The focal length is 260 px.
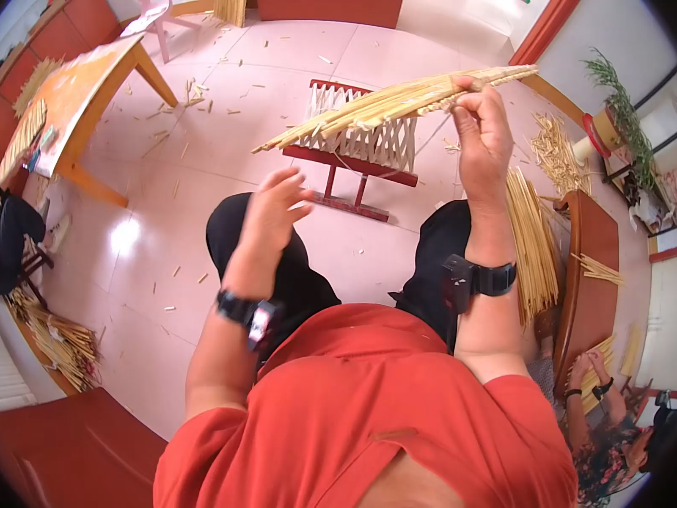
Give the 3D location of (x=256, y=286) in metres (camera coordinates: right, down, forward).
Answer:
(-0.104, 0.042, 0.320)

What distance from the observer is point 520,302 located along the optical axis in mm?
805

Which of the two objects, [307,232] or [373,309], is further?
[307,232]

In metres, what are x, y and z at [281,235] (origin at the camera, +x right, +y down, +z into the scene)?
(-0.076, -0.024, 0.343)

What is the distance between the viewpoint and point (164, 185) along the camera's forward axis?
2.699ft

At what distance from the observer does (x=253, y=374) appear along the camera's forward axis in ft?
0.987

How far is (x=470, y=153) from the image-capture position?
0.210m

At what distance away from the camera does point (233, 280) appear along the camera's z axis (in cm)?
31.3

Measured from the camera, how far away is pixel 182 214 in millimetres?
814

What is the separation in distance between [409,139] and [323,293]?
1.385ft

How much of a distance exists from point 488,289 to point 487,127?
18.0 centimetres

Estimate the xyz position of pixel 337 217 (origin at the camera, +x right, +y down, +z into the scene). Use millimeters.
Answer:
(-4, -118, 830)

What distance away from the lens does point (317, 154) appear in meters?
0.566

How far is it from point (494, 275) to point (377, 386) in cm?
17.8

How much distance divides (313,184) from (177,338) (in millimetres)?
727

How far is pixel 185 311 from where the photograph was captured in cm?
76.1

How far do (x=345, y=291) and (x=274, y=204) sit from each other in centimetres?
54.1

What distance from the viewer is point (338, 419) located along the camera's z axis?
0.658 ft

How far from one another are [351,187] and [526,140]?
3.211 ft
